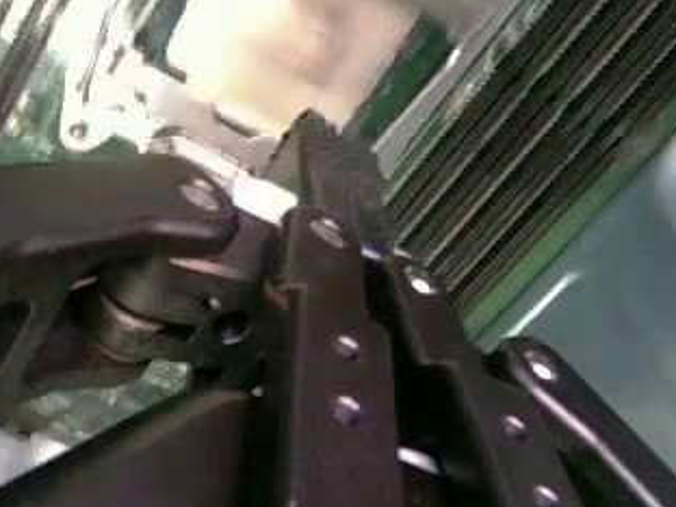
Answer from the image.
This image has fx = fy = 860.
Please identify which of the square cpu at (267, 35) and the surface at (601, 146) is nearest the camera. the square cpu at (267, 35)
How far into the scene is the surface at (564, 98), counting from the camera? Round it. 20 centimetres
Measure how far the surface at (79, 293) and the square cpu at (267, 35) are from each other. Round it. 9 centimetres
